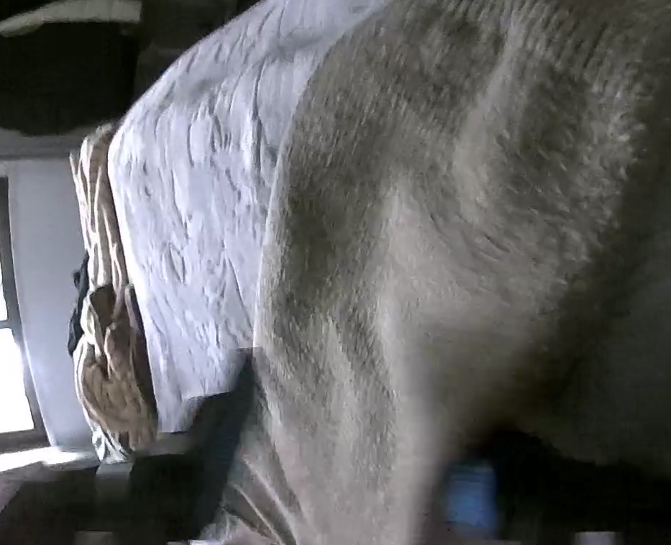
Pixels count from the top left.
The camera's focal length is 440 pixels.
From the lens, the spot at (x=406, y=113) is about 9.7 centimeters away.
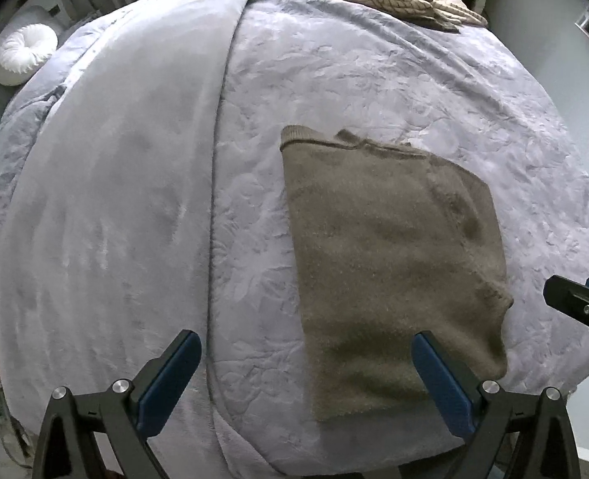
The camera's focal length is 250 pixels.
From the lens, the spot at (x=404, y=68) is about 33.7 centimeters away.
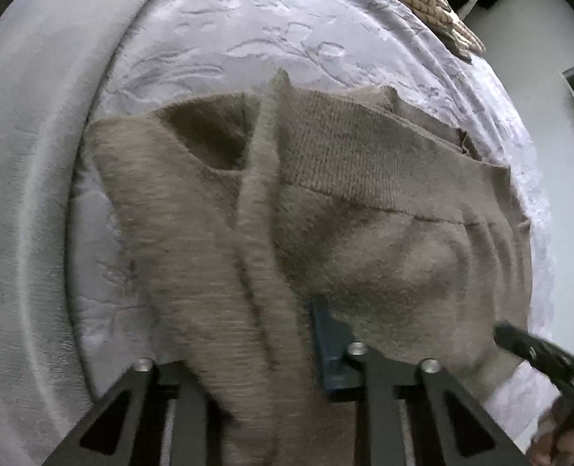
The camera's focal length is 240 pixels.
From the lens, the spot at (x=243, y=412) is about 6.7 centimeters away.
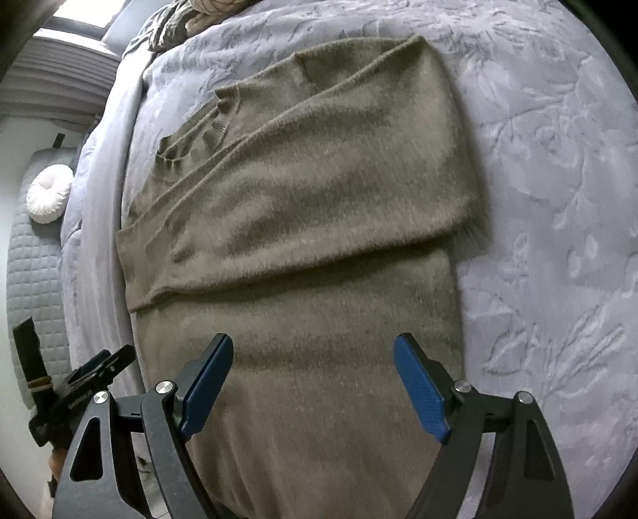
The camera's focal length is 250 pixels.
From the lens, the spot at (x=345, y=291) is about 14.9 centimeters away.
